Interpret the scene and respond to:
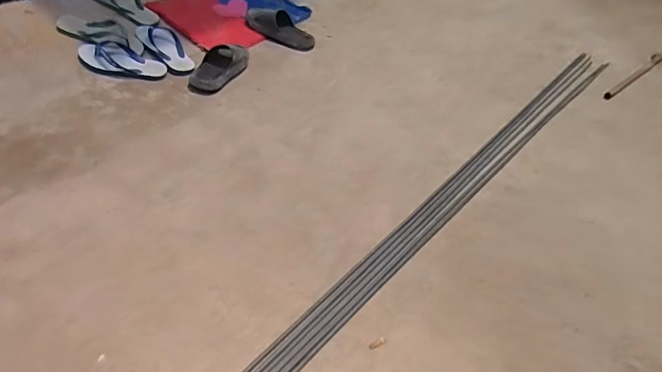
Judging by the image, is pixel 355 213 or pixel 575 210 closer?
pixel 355 213

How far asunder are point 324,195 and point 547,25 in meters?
1.76

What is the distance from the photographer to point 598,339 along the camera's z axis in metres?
0.95

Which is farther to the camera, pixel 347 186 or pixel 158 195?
pixel 347 186

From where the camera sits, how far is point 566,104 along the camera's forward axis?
1729 millimetres

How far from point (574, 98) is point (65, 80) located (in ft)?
5.31

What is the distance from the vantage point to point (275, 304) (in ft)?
2.74

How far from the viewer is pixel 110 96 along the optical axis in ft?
4.17

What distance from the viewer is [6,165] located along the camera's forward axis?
96.9 cm

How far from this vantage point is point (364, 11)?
6.956 ft

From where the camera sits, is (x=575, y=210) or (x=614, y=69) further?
(x=614, y=69)

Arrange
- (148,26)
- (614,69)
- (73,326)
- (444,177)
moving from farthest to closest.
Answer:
1. (614,69)
2. (148,26)
3. (444,177)
4. (73,326)

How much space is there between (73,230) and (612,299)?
3.573 feet

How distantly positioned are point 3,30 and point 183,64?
53.7 cm

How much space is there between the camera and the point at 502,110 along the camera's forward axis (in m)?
1.60

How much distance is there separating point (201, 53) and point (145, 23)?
220mm

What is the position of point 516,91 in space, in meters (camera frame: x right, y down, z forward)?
(0.590, -0.300, 1.739)

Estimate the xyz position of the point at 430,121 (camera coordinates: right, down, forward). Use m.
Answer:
(0.268, -0.179, 1.455)

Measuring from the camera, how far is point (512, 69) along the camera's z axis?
75.35 inches

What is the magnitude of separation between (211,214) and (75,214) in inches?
10.85

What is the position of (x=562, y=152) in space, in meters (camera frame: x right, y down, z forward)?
(0.616, -0.081, 1.454)

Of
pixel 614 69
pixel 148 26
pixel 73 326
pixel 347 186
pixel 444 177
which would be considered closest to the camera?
pixel 73 326

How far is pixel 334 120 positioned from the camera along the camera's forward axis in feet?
4.53
